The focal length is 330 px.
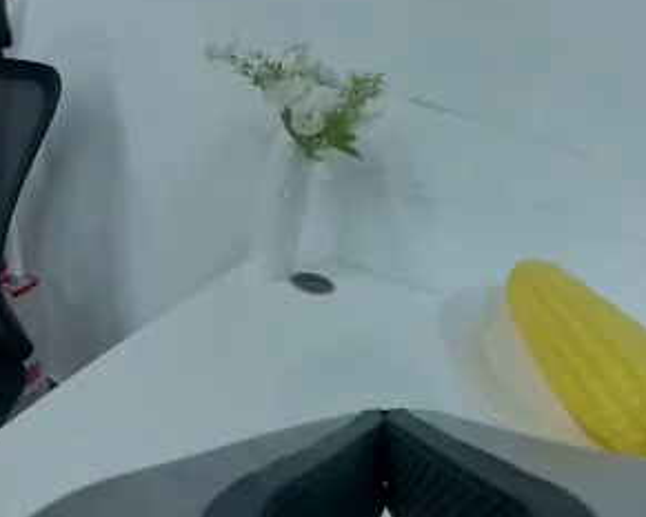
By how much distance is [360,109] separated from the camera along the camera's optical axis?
0.434 m

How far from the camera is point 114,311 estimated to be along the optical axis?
83.6 centimetres

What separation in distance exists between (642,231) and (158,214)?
39.67 inches

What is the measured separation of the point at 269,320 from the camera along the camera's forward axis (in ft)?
1.336

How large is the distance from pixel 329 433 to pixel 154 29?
2.734ft

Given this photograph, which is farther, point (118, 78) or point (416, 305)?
point (118, 78)

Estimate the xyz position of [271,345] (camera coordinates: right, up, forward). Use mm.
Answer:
(-57, -94, 363)

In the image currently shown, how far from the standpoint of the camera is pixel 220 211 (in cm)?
67.6

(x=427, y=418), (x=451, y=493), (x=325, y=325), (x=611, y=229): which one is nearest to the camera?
(x=451, y=493)

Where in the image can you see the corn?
(607, 356)

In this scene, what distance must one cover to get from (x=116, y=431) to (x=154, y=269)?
0.604 metres

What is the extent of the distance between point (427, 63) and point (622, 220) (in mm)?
473

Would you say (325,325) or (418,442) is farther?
(325,325)

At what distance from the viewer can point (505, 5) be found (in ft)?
1.442

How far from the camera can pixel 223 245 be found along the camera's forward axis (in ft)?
2.280

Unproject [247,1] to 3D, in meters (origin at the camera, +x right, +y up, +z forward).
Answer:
(-0.160, 0.490, 0.551)

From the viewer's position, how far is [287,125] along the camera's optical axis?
0.435 m

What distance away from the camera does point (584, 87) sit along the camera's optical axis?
0.439m
